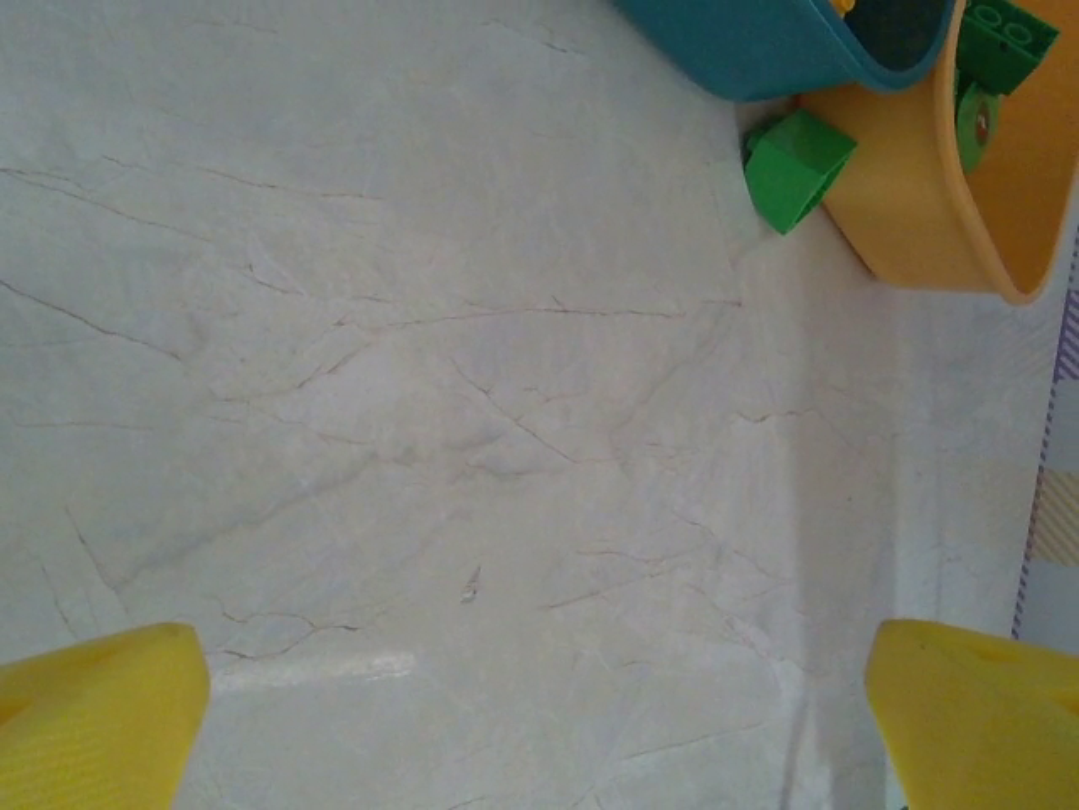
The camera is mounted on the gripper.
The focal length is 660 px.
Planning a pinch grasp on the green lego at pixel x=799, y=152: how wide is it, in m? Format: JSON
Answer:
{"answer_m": 0.037}
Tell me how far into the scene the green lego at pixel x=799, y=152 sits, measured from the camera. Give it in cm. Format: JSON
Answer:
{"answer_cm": 25.7}
